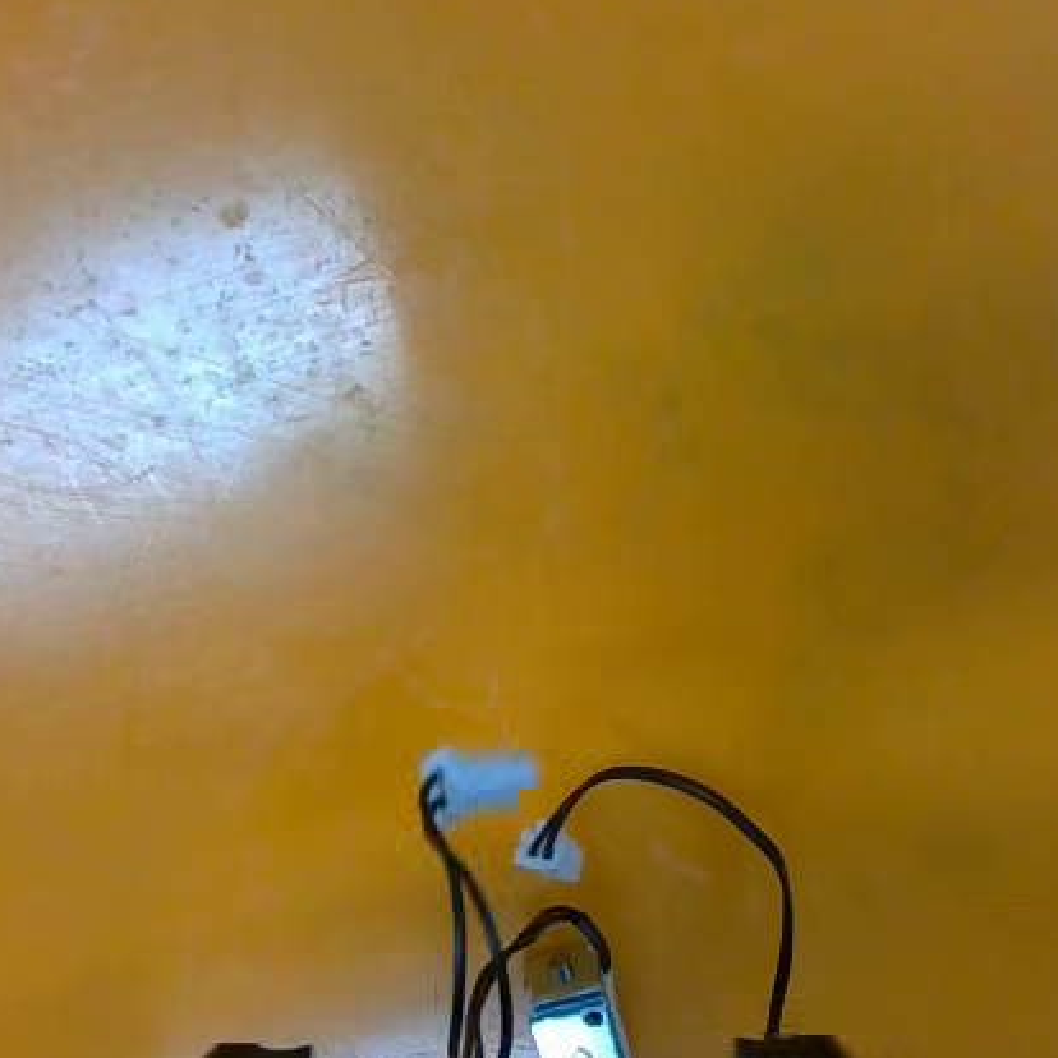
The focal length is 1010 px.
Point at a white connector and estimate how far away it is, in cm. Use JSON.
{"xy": [468, 783], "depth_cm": 12.8}
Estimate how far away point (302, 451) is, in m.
0.120
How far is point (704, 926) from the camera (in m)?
0.132
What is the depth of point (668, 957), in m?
0.133
